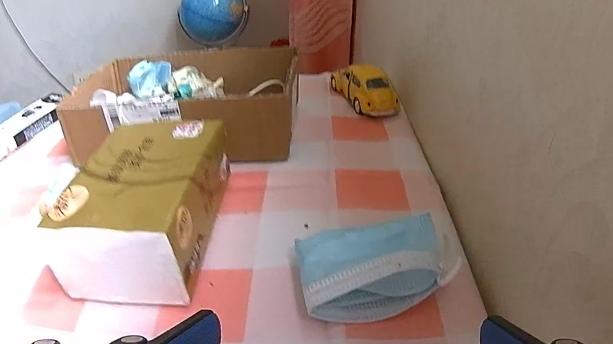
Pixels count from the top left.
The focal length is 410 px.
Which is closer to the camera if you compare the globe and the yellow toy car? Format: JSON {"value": "yellow toy car"}
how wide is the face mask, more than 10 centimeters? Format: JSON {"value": false}
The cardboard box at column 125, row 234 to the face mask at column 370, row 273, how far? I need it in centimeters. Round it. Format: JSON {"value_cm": 13}
